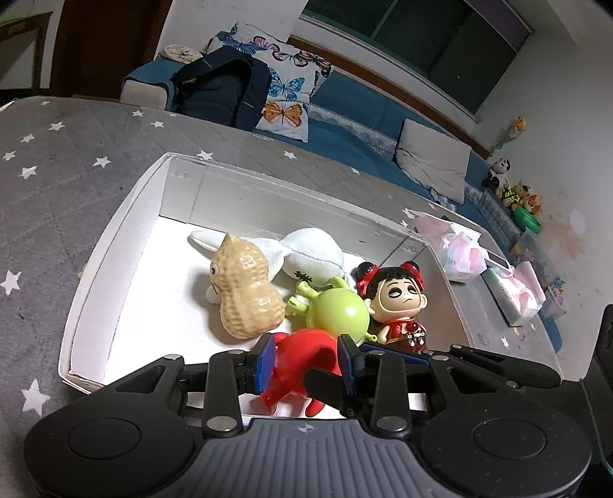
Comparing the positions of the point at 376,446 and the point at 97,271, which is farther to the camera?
the point at 97,271

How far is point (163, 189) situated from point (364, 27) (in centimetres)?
259.1

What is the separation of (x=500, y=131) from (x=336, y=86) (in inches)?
70.21

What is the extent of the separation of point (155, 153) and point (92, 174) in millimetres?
91

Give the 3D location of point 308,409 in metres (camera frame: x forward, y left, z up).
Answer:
(0.168, -0.001, -0.104)

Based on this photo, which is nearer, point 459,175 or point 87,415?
point 87,415

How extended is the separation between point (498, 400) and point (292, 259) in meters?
0.19

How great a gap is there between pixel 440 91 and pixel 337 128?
4.439 ft

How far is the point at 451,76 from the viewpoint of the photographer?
2233mm

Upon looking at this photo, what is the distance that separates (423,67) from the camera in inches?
86.56

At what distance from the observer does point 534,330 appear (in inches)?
18.35

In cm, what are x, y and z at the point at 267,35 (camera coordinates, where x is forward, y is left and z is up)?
(128.1, 21.2, 118.6)

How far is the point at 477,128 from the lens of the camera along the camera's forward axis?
8.065ft

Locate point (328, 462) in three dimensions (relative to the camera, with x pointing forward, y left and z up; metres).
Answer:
(0.046, -0.004, -0.042)

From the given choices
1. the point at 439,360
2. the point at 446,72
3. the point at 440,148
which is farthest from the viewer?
the point at 446,72

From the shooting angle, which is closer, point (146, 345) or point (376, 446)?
point (376, 446)

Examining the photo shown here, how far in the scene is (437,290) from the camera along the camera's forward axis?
273 millimetres

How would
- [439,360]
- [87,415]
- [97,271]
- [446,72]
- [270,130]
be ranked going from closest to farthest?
[87,415] → [439,360] → [97,271] → [270,130] → [446,72]

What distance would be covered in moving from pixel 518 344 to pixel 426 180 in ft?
5.22

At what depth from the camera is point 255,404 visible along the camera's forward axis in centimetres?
17.4

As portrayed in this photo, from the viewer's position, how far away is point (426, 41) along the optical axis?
199.8 cm

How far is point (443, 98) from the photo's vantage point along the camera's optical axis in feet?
7.38

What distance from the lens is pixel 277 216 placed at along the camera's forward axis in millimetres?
265
